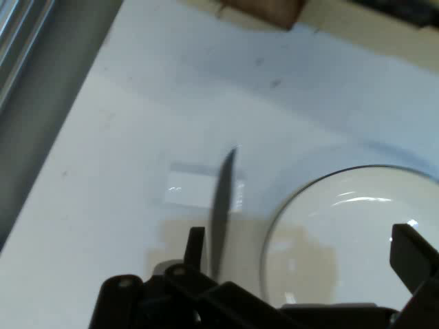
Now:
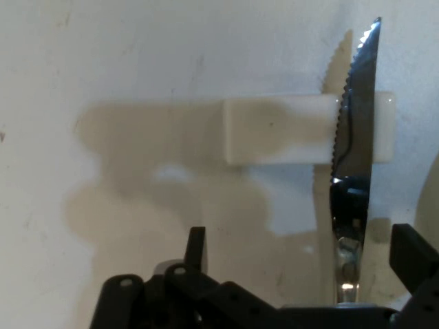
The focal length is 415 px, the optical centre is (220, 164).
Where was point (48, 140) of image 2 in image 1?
[85, 178]
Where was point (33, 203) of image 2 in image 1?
[70, 208]
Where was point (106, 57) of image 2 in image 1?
[121, 143]
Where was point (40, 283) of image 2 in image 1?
[61, 252]
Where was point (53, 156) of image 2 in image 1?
[85, 186]
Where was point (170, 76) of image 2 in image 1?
[149, 156]
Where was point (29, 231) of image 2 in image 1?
[64, 223]
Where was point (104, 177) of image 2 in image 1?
[107, 201]
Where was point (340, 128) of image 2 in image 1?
[217, 192]
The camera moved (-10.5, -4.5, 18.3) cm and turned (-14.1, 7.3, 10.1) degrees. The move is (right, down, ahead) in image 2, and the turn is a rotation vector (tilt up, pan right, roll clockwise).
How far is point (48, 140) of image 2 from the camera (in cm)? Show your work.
Match in image 1: (85, 178)
Lens distortion: small
With the camera's turn undone = (85, 178) rotated by (14.1, -7.3, -10.1) degrees = (17, 103)
Parallax in y = 103 - 140 = -37 px
Pixels from centre = 103 - 164 = -61 px
Depth = (focal length × move down - pixels from centre × move ahead) / parallax = (415 × (-4.5) - (-61) × 18.3) / (-37) = (-1867.5 - (-1116.3)) / (-37) = -751.2 / (-37) = 20.3 cm
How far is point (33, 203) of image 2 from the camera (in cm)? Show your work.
Match in image 1: (70, 208)
Lens distortion: small
With the camera's turn undone = (70, 208) rotated by (14.1, -7.3, -10.1) degrees = (9, 137)
Parallax in y = 137 - 203 = -66 px
Pixels from centre = 137 - 164 = -27 px
Depth = (focal length × move down - pixels from centre × move ahead) / parallax = (415 × (-4.5) - (-27) × 18.3) / (-66) = (-1867.5 - (-494.1)) / (-66) = -1373.4 / (-66) = 20.8 cm
